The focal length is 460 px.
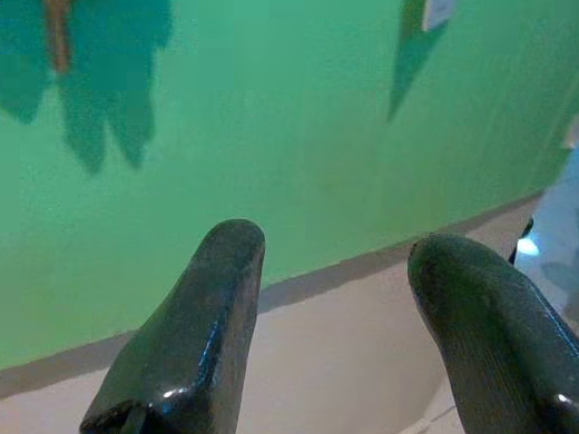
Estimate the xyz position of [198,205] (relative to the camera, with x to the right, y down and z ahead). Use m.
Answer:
(-0.052, -0.006, 0.269)

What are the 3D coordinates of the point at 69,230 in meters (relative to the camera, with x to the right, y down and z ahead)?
(-0.111, 0.007, 0.235)

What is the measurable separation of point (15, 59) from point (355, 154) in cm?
20.4

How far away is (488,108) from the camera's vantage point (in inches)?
14.63

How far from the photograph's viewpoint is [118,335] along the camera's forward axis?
30.7 cm

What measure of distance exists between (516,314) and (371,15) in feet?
0.764

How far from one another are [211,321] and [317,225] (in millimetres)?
272

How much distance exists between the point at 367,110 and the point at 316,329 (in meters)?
0.239

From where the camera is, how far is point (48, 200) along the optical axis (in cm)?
22.1

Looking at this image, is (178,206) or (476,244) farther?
(178,206)

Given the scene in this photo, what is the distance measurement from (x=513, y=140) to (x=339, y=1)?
0.877ft

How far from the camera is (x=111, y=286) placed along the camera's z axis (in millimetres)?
269

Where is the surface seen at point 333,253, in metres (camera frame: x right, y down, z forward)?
(0.036, 0.030, 0.368)

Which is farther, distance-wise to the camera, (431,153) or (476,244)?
(431,153)

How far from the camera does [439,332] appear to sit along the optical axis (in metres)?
0.090

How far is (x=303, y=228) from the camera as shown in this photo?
33.1cm

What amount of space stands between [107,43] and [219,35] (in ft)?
0.170

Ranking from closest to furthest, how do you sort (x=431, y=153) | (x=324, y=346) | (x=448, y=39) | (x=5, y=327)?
(x=5, y=327)
(x=448, y=39)
(x=431, y=153)
(x=324, y=346)

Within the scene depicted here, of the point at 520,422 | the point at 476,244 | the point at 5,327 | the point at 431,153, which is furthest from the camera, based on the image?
the point at 431,153

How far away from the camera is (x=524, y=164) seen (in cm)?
46.8

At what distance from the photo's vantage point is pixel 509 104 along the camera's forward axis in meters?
0.386

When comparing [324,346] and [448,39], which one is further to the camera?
[324,346]

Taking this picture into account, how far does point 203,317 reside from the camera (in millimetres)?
68
